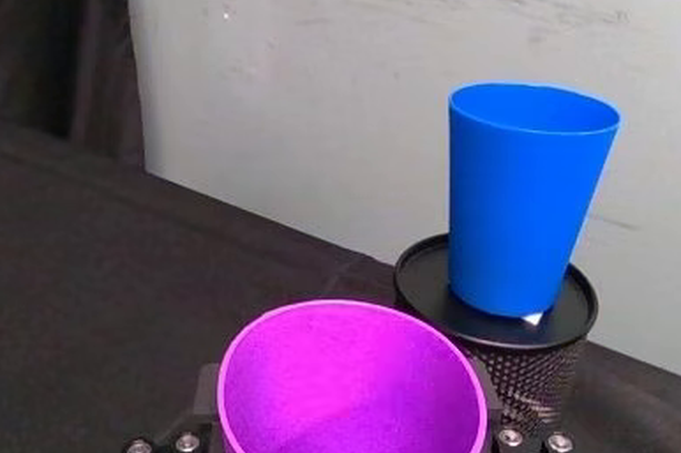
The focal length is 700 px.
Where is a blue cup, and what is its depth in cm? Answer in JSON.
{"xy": [530, 145], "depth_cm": 24.1}
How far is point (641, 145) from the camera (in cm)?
62.3
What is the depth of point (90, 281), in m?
0.460
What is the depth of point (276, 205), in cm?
94.1
